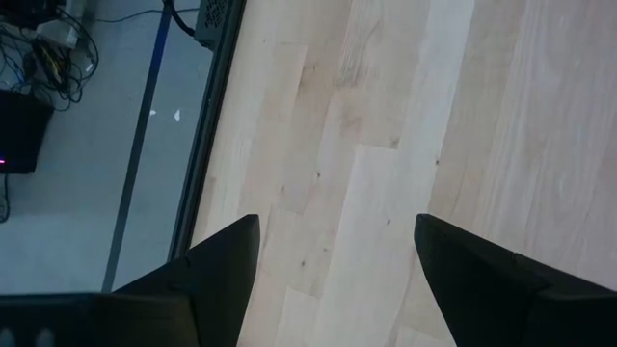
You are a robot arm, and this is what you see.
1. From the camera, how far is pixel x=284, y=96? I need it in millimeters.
The depth is 415 millimeters.
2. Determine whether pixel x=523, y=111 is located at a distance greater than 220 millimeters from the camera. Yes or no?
Yes
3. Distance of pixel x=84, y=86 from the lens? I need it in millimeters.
Its depth is about 1832 millimeters.
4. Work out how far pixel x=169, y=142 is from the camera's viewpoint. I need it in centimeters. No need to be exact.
Somewhere near 157 centimeters.
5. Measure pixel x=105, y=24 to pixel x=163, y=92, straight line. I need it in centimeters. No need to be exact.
It's about 66 centimeters.
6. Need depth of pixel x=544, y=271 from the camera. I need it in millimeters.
Depth: 65 millimeters.
